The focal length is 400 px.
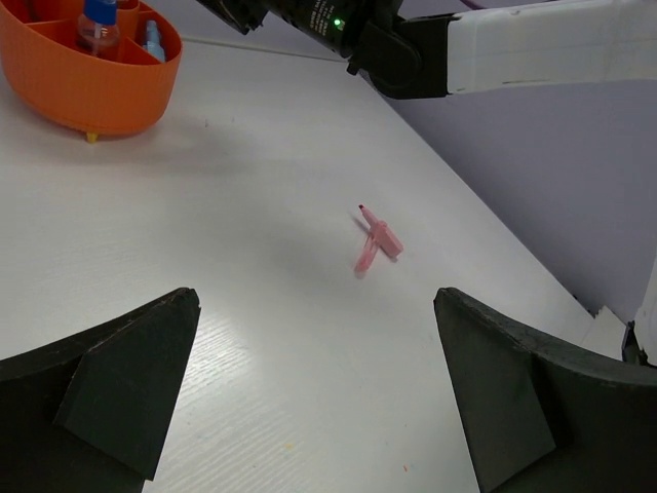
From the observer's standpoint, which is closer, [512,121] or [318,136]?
[318,136]

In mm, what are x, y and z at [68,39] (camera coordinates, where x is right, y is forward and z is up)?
(-225, 339, 182)

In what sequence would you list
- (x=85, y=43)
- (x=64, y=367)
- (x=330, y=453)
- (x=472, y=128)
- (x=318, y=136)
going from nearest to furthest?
(x=64, y=367) → (x=330, y=453) → (x=85, y=43) → (x=318, y=136) → (x=472, y=128)

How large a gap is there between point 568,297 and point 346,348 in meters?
0.486

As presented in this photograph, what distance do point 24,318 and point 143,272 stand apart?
87 millimetres

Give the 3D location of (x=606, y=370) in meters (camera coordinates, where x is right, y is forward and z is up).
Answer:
(0.049, 0.070, -0.021)

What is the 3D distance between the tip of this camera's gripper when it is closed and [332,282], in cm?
28.2

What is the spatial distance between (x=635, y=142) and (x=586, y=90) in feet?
0.369

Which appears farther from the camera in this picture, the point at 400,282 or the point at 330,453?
the point at 400,282

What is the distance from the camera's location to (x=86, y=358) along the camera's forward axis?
0.275 ft

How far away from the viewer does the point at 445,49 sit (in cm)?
30.2

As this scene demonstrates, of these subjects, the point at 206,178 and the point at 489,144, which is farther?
the point at 489,144

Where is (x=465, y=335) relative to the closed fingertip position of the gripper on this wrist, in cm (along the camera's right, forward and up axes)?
(4.6, -2.9, -0.9)

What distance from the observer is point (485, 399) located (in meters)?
0.105

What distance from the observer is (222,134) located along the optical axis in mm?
502

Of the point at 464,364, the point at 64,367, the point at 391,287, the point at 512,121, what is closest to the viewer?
the point at 64,367

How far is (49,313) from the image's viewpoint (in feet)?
0.913

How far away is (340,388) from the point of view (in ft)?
1.163

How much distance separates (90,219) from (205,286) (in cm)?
11.2

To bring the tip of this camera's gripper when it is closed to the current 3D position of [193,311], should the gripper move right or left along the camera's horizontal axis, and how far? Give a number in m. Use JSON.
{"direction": "left", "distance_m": 0.045}

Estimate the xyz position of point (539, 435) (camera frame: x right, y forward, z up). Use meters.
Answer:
(0.041, 0.078, -0.036)

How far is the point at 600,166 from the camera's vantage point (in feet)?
2.175

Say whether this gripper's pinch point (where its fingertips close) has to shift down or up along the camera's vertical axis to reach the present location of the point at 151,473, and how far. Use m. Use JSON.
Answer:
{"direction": "down", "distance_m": 0.047}

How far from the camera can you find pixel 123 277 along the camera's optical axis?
32.2 centimetres

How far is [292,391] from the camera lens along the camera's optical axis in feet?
1.085

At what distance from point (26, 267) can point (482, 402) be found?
1.056 feet

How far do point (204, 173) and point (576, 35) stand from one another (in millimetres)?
358
